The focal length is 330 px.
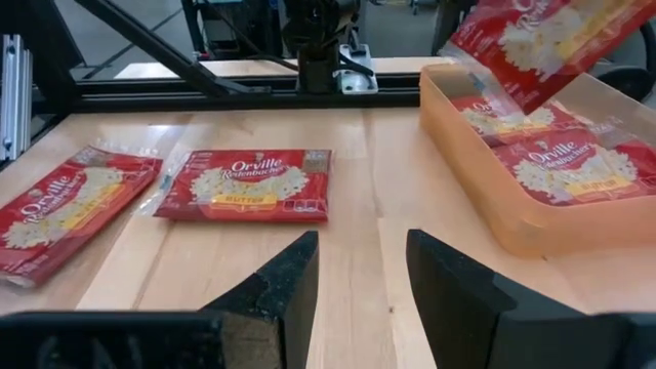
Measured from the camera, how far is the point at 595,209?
0.223 m

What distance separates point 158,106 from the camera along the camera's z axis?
0.460 m

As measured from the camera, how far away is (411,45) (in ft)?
9.255

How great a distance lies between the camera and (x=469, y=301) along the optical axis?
0.066 m

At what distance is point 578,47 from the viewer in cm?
26.3

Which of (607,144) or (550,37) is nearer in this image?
(550,37)

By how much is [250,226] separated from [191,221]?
5.7 centimetres

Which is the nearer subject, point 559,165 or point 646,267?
point 646,267

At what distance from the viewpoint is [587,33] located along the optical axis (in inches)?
10.15

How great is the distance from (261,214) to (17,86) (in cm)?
36.2

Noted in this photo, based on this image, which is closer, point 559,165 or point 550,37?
point 550,37

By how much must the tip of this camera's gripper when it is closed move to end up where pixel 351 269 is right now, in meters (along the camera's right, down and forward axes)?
(0.007, 0.048, 0.155)

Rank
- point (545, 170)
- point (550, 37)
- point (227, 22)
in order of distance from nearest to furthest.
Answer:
point (550, 37), point (545, 170), point (227, 22)

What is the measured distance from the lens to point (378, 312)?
0.775ft

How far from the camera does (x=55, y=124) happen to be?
44.6 cm

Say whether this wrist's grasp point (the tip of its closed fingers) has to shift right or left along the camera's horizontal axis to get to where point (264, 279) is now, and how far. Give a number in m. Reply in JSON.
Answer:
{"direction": "left", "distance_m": 0.024}

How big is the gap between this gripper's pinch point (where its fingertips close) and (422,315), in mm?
29

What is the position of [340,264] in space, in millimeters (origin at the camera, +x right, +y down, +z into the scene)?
(9, 64, 267)

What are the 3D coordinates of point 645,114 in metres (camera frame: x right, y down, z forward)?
(0.301, -0.068, 0.312)

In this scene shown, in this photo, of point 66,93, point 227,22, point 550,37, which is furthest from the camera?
point 227,22

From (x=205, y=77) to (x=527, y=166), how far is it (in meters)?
0.391

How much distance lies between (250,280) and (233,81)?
46.7 cm

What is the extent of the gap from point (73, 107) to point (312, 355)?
0.481m

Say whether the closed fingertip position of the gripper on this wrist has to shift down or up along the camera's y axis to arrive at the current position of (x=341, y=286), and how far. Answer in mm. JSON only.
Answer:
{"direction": "down", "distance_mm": 58}

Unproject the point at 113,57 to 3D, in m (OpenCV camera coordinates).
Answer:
(-1.826, -1.080, 2.756)

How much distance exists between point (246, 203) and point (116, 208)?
0.123m

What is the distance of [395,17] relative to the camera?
134.15 inches
